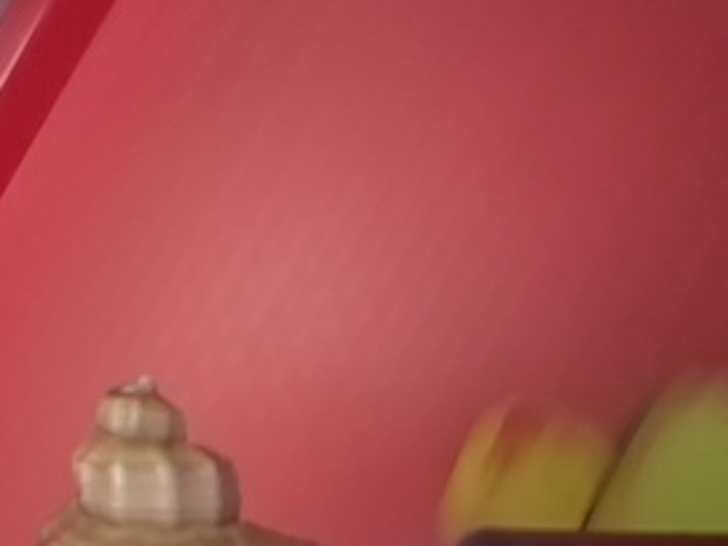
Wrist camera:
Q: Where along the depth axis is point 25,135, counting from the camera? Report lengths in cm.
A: 23.9 cm
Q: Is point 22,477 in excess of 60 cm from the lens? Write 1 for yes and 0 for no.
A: 0
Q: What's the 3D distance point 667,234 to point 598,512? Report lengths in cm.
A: 7.2 cm
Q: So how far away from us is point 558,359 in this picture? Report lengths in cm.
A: 23.5 cm
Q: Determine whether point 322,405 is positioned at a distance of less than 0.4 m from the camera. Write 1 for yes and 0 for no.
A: 1
